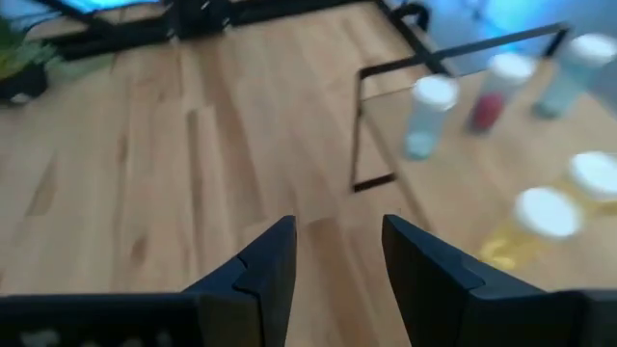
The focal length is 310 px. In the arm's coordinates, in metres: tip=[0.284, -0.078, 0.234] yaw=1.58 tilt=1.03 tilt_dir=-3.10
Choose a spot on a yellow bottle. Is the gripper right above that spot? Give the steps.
Yellow bottle: pixel (535, 226)
Going straight down, the gripper lands: below the image
Offset right in the image ~ 0.089 m
Offset up in the image ~ 0.016 m
Image right, in the arm's axes = (cos(yaw), sin(yaw)) = (cos(1.58), sin(1.58)) = (-0.009, 1.000)
Image up, in the arm's axes = (-sin(yaw), cos(yaw)) = (-1.000, -0.009)
Move = offset right * image right + offset up * image up = 0.089 * (-0.009, 1.000) + 0.016 * (-1.000, -0.009) = (-0.017, 0.089) m
New position = tip + move = (0.284, -0.078) + (-0.017, 0.089) = (0.267, 0.011) m
Length of the move = sqrt((-0.017)**2 + 0.089**2) = 0.091 m
Lined up (within 0.02 m)? 0.091 >= 0.02, so no
